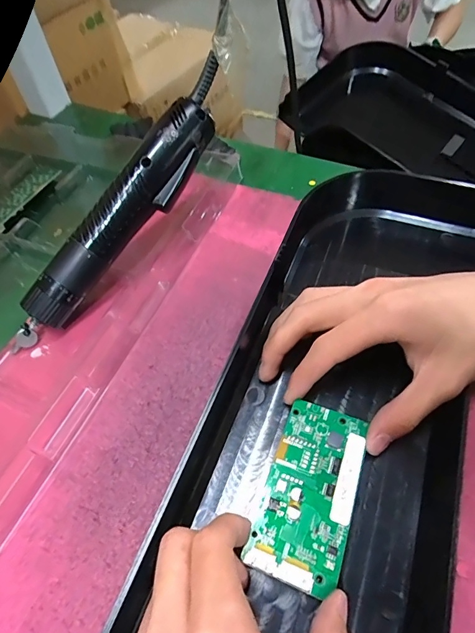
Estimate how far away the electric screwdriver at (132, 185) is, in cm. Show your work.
Edge pixels: (217, 69), (15, 337)
Real size parallel to the image plane ≈ 24.8 cm
Apparent size = √((217 − 15)² + (337 − 69)²) = 336 px
Focal length ≈ 400 px
Depth = focal length × real size ÷ apparent size = 400 × 24.8 ÷ 336 = 29.5 cm
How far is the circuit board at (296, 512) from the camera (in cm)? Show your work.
Edge pixels: (341, 413), (285, 584)
Real size parallel to the image plane ≈ 9.9 cm
Apparent size = √((341 − 285)² + (584 − 413)²) = 180 px
Depth = focal length × real size ÷ apparent size = 400 × 9.9 ÷ 180 = 22.0 cm
